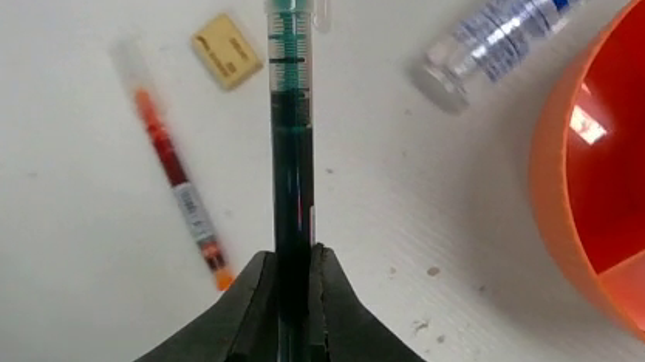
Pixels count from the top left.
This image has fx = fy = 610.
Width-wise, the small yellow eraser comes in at 2.4 centimeters.
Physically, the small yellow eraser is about 3.4 centimeters in length.
